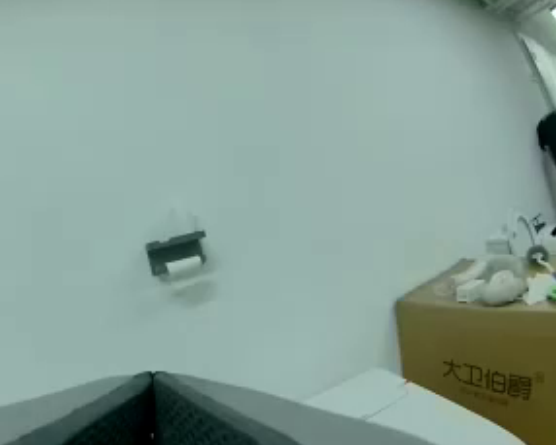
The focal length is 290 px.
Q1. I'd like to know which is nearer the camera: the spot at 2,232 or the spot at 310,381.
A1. the spot at 2,232

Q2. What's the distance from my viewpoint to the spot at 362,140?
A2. 132.1 centimeters

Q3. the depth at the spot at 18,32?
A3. 67.1 centimeters

